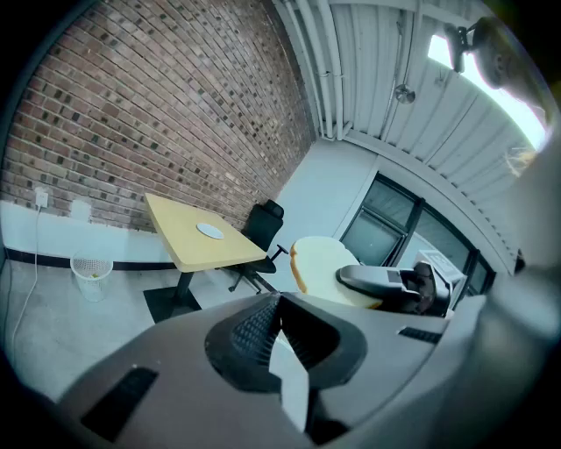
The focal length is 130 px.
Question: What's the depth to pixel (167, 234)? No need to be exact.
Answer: 42 cm

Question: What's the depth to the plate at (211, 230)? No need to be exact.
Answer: 71 cm

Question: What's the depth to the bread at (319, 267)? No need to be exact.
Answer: 17 cm

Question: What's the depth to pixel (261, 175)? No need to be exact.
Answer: 165 cm

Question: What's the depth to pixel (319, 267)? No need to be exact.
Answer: 17 cm

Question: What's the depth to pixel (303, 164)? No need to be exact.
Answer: 222 cm

